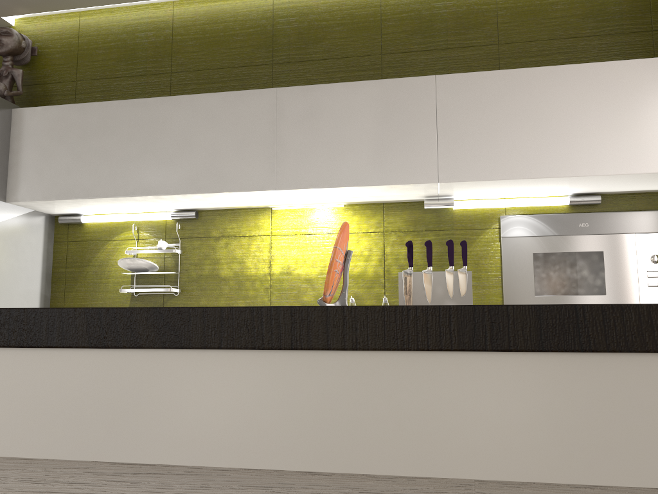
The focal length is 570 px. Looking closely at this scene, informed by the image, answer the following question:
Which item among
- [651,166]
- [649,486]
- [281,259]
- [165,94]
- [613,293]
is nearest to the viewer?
[649,486]

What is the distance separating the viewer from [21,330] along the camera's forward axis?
76 centimetres

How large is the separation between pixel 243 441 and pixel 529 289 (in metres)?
1.92

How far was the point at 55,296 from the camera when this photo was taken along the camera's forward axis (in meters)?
2.79

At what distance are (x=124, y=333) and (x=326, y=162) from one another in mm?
1616

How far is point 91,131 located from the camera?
2484mm

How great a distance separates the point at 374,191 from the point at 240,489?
158cm

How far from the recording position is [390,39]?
2633mm

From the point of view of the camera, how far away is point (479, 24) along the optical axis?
8.41 ft

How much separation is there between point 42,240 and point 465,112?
205cm

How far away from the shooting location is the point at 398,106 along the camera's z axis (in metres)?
2.24

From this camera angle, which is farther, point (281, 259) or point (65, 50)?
point (65, 50)

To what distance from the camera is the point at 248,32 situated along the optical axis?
2.77 m

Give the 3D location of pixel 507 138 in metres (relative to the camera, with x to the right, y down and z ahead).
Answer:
(0.67, -0.41, 2.15)

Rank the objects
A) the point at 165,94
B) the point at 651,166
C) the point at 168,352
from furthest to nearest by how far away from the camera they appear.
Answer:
the point at 165,94 > the point at 651,166 > the point at 168,352

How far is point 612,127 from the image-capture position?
2.08 m

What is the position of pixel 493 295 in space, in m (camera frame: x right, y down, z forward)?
(0.69, 0.21, 2.41)

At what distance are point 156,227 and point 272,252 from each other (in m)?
0.59

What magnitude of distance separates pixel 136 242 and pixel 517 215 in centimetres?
176

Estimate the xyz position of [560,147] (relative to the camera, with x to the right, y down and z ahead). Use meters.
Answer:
(0.85, -0.37, 2.11)

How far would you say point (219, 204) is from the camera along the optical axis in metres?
2.57

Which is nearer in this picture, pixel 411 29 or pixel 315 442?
pixel 315 442

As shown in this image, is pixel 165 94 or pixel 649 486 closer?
pixel 649 486
